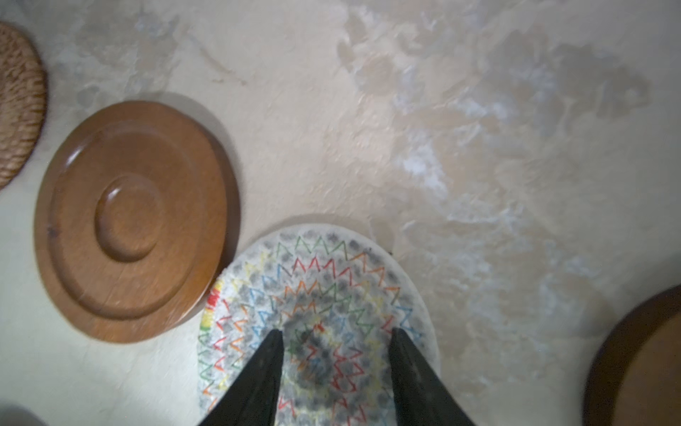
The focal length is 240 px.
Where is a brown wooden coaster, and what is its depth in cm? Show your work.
Pixel: (138, 206)
Edge pixels: (68, 318), (197, 124)
Size in the image = √((197 - 68)² + (318 - 124)²) = 233 px
True size ≈ 11.1 cm
Distance from the camera = focal length × true size / size in the image = 240 × 11.1 / 233 = 11.4 cm
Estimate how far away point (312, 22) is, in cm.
12.0
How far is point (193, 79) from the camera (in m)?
0.129
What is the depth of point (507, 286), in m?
0.098
